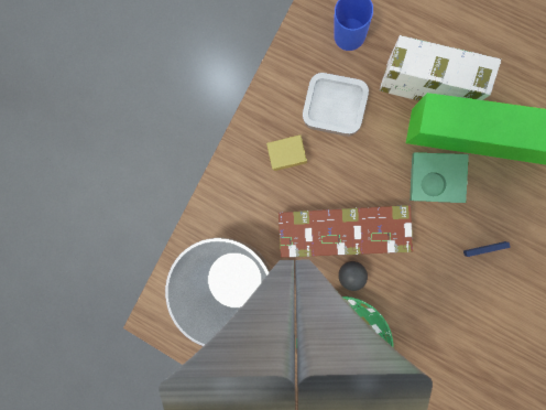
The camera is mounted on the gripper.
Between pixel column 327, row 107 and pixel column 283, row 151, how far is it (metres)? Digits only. 0.096
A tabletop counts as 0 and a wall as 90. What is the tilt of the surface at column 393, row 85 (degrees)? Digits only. 90
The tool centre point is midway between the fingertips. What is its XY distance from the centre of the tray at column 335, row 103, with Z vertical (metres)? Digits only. 0.187
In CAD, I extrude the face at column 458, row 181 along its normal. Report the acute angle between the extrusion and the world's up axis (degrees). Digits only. 0
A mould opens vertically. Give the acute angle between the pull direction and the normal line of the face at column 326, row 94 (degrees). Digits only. 0
